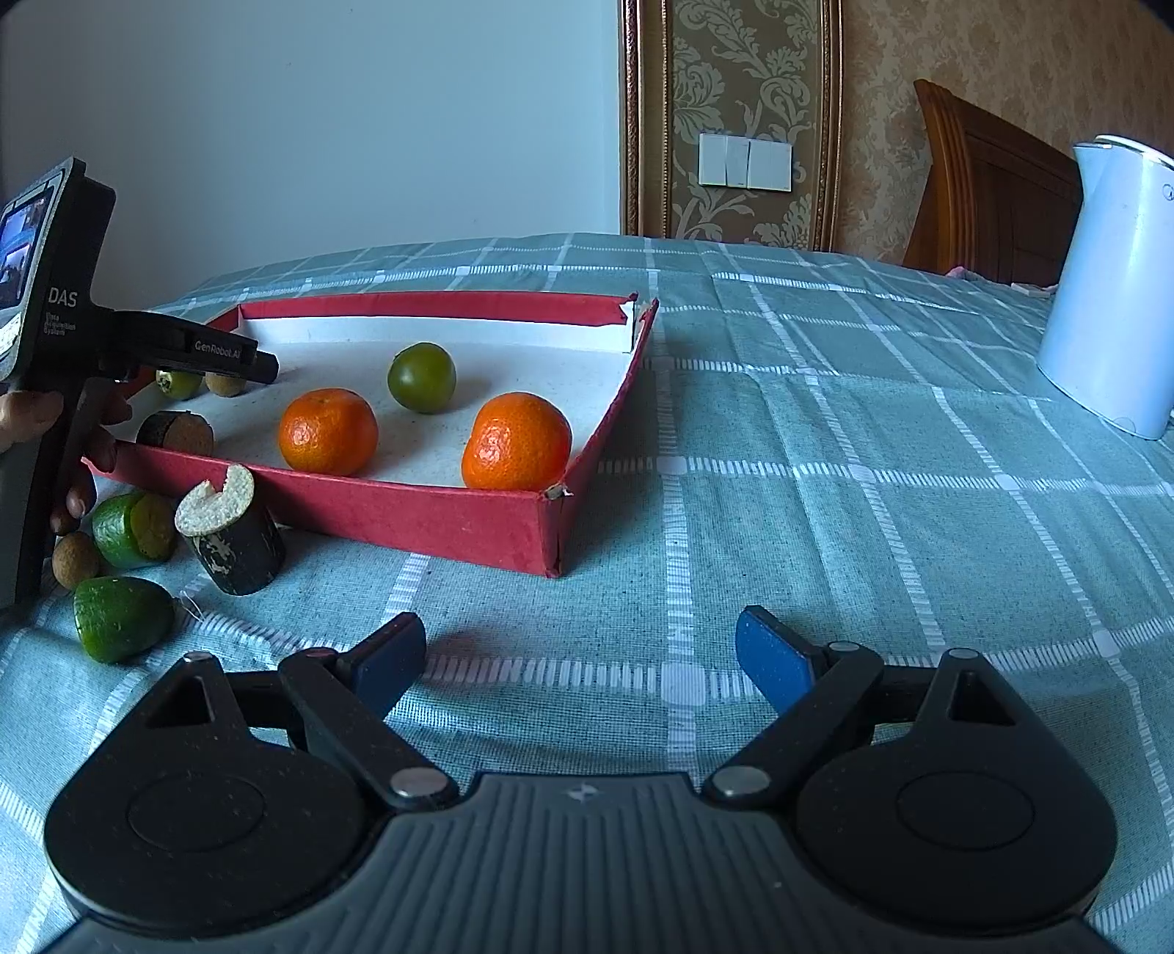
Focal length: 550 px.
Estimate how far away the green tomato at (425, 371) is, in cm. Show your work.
Actual size ≈ 3.4 cm
Opposite edges: (408, 408), (438, 346)
Size in the image = √((438 − 408)² + (408 − 346)²) = 69 px
Depth = focal length × actual size / size in the image = 550 × 3.4 / 69 = 27.1 cm
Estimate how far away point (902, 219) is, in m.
0.915
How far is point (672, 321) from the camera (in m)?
0.372
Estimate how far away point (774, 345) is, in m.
0.342
